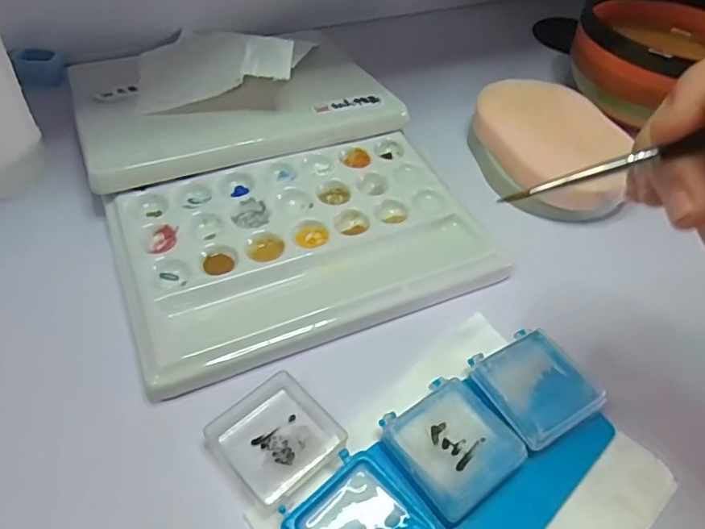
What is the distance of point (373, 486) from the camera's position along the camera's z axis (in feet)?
0.662

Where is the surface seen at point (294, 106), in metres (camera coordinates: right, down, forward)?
(-0.035, -0.095, 0.334)

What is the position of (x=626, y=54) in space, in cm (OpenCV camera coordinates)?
(17.3, -13.2, 34.8)

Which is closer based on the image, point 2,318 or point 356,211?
point 356,211

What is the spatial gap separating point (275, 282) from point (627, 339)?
0.172m

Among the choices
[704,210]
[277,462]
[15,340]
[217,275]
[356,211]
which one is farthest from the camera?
[15,340]

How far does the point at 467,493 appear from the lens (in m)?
0.196

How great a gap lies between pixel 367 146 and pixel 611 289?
0.512 ft

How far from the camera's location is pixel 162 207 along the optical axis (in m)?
0.288

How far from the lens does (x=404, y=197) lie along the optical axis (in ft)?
0.993

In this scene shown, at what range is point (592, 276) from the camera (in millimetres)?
278

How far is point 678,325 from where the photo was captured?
262 mm

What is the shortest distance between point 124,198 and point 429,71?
1.002 ft

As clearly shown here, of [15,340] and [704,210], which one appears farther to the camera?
[15,340]

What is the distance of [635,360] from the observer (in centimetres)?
26.1

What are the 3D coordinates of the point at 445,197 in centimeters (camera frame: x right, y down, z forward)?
(5.2, -3.7, 30.7)

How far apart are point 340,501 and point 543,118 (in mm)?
246

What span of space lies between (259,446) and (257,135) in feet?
0.580

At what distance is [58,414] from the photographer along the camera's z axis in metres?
0.334

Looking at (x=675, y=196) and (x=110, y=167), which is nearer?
(x=675, y=196)

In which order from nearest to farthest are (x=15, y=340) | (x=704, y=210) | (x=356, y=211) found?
1. (x=704, y=210)
2. (x=356, y=211)
3. (x=15, y=340)

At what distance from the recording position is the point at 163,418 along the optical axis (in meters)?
0.361

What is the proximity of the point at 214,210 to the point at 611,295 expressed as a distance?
0.205 m
